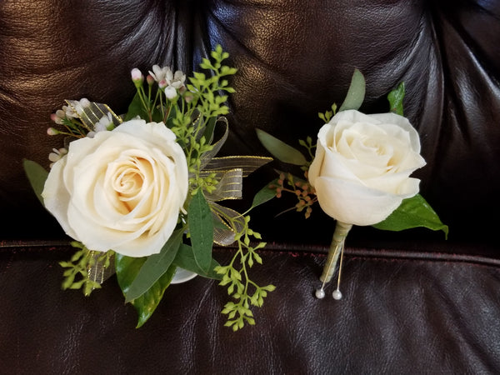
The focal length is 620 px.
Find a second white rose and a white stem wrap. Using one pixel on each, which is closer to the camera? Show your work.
Second white rose: pixel (121, 188), depth ~ 27.3 cm
White stem wrap: pixel (335, 250), depth ~ 35.4 cm
Compare the depths: 27.3 < 35.4
Closer: second white rose
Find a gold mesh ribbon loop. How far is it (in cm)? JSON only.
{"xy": [92, 112], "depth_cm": 31.5}
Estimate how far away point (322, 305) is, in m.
0.374
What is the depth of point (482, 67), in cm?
33.6
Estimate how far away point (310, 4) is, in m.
0.317
